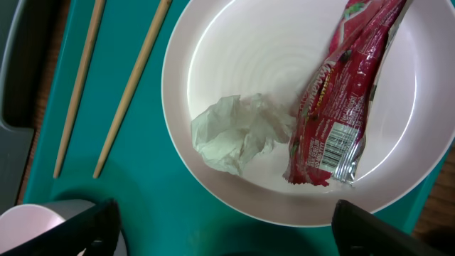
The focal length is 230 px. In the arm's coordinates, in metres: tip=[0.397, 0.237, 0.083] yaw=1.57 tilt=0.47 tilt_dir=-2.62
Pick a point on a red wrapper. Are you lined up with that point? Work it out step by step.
Red wrapper: pixel (328, 139)
Going straight down, the gripper lands at: (252, 170)
Gap right in the picture ≈ 0.051 m
Gap up in the picture ≈ 0.025 m
Picture right, in the arm's axes = (cos(yaw), sin(yaw)) = (cos(1.57), sin(1.57)) = (0.001, 1.000)
Picture up, in the arm's axes = (-sin(yaw), cos(yaw)) = (-1.000, 0.001)
Move = gap right × picture right + gap up × picture up = 0.051 × (0.001, 1.000) + 0.025 × (-1.000, 0.001) = (-0.025, 0.051) m
New position = tip + move = (0.397, 0.237) + (-0.025, 0.051) = (0.372, 0.288) m
Length of the move = √((-0.025)² + 0.051²) = 0.057 m
Lined up (within 0.02 m)? 0.057 ≥ 0.02, so no
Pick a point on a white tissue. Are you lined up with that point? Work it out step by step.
White tissue: pixel (237, 128)
Going straight down, the gripper lands at: (252, 170)
Gap right in the picture ≈ -0.005 m
Gap up in the picture ≈ 0.032 m
Picture right, in the arm's axes = (cos(yaw), sin(yaw)) = (cos(1.57), sin(1.57)) = (0.001, 1.000)
Picture up, in the arm's axes = (-sin(yaw), cos(yaw)) = (-1.000, 0.001)
Move = gap right × picture right + gap up × picture up = -0.005 × (0.001, 1.000) + 0.032 × (-1.000, 0.001) = (-0.032, -0.005) m
New position = tip + move = (0.397, 0.237) + (-0.032, -0.005) = (0.365, 0.232) m
Length of the move = √((-0.032)² + (-0.005)²) = 0.032 m
Lined up (within 0.02 m)? 0.032 ≥ 0.02, so no
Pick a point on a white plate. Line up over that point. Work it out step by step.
White plate: pixel (247, 47)
Going straight down, the gripper lands at: (252, 170)
Gap right in the picture ≈ -0.005 m
Gap up in the picture ≈ 0.092 m
Picture right, in the arm's axes = (cos(yaw), sin(yaw)) = (cos(1.57), sin(1.57)) = (0.001, 1.000)
Picture up, in the arm's axes = (-sin(yaw), cos(yaw)) = (-1.000, 0.001)
Move = gap right × picture right + gap up × picture up = -0.005 × (0.001, 1.000) + 0.092 × (-1.000, 0.001) = (-0.092, -0.005) m
New position = tip + move = (0.397, 0.237) + (-0.092, -0.005) = (0.305, 0.232) m
Length of the move = √((-0.092)² + (-0.005)²) = 0.092 m
Lined up before the move (within 0.02 m)? 0.092 ≥ 0.02, so no
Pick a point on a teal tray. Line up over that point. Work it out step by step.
Teal tray: pixel (179, 223)
Going straight down, the gripper lands at: (252, 170)
Gap right in the picture ≈ -0.063 m
Gap up in the picture ≈ -0.052 m
Picture right, in the arm's axes = (cos(yaw), sin(yaw)) = (cos(1.57), sin(1.57)) = (0.001, 1.000)
Picture up, in the arm's axes = (-sin(yaw), cos(yaw)) = (-1.000, 0.001)
Move = gap right × picture right + gap up × picture up = -0.063 × (0.001, 1.000) + (-0.052) × (-1.000, 0.001) = (0.052, -0.063) m
New position = tip + move = (0.397, 0.237) + (0.052, -0.063) = (0.449, 0.174) m
Length of the move = √(0.052² + (-0.063)²) = 0.082 m
Lined up before the move (within 0.02 m)? 0.082 ≥ 0.02, so no
